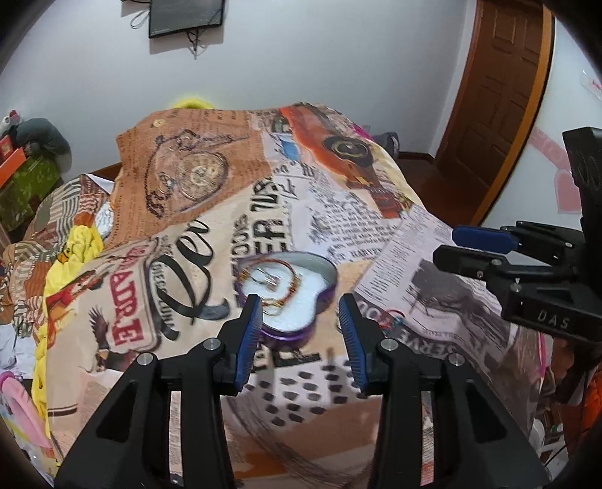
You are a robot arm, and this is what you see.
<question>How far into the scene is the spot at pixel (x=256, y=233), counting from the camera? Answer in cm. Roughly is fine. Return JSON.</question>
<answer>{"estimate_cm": 28}</answer>
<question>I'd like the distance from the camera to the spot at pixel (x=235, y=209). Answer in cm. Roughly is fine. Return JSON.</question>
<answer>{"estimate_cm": 33}</answer>
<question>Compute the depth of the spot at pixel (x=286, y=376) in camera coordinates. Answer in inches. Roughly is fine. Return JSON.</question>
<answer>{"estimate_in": 6}</answer>
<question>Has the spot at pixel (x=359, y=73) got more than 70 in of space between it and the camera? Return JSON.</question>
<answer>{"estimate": false}</answer>
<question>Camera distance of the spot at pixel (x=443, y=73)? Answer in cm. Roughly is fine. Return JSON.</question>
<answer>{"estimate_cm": 127}</answer>
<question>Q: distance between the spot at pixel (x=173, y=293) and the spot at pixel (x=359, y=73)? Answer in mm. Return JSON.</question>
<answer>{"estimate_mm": 1623}</answer>
